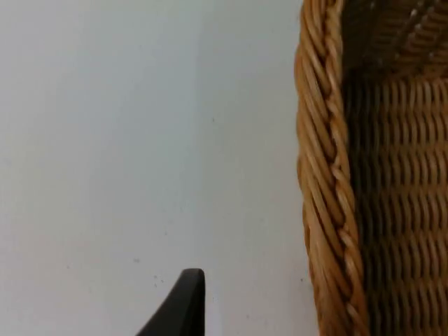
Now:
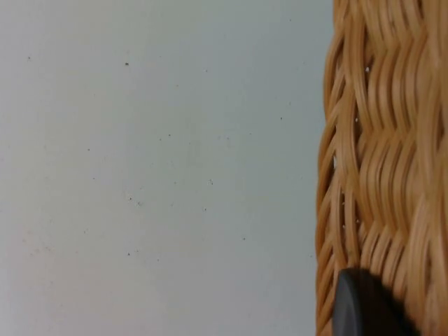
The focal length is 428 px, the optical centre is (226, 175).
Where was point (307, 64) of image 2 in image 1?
out of view
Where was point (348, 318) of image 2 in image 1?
on the gripper
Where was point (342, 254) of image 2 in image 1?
moved
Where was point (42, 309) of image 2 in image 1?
out of view
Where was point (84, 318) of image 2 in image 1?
out of view
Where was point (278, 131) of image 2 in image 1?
out of view
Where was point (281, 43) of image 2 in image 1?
out of view
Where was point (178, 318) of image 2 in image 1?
out of view
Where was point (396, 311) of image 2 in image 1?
on the gripper
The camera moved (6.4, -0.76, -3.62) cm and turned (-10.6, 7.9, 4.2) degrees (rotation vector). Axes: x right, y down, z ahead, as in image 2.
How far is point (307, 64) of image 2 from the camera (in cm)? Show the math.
In image 1: out of view, so can't triangulate
Depth by eye ≈ 27.0 cm
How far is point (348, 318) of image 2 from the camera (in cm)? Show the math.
In image 1: it moves with the camera, so can't triangulate
Depth by eye ≈ 10.0 cm
